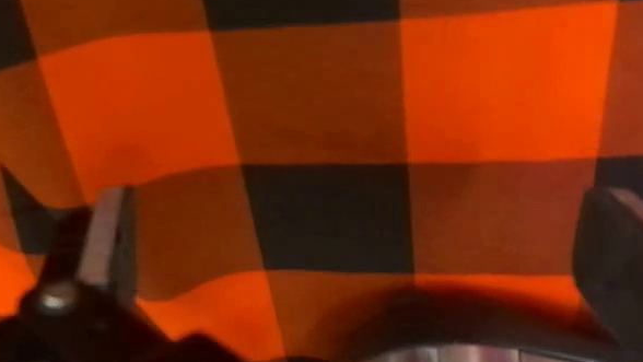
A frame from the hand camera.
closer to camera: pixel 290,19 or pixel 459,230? Depth-wise, of pixel 290,19 and pixel 459,230, the nearer is pixel 290,19.
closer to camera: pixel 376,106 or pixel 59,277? Depth-wise, of pixel 376,106 and pixel 59,277, the nearer is pixel 59,277.
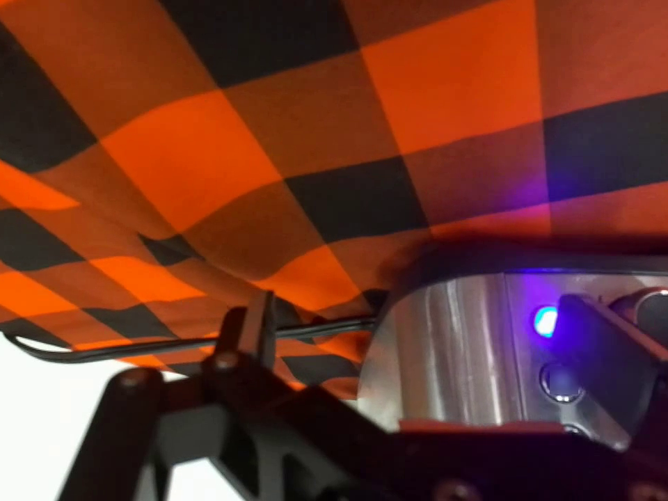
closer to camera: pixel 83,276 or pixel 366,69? Depth-wise, of pixel 83,276 and pixel 366,69, the nearer is pixel 366,69.
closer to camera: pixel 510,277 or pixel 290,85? Depth-wise, of pixel 510,277 and pixel 290,85, the nearer is pixel 290,85.
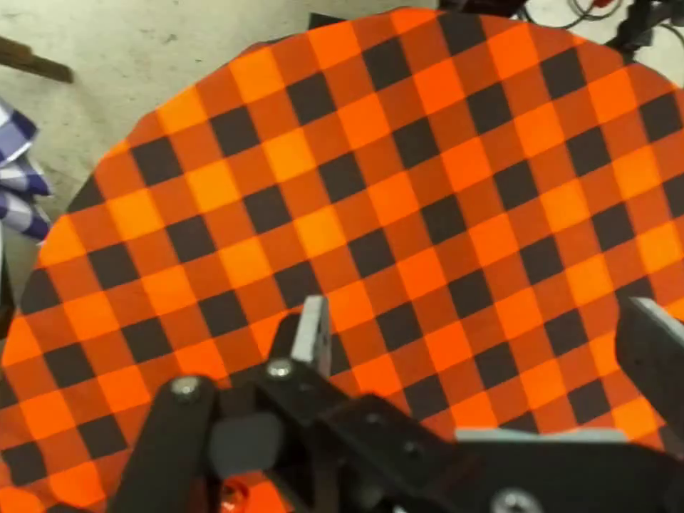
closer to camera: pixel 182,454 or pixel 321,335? Depth-wise, of pixel 182,454 and pixel 321,335, the nearer is pixel 182,454.
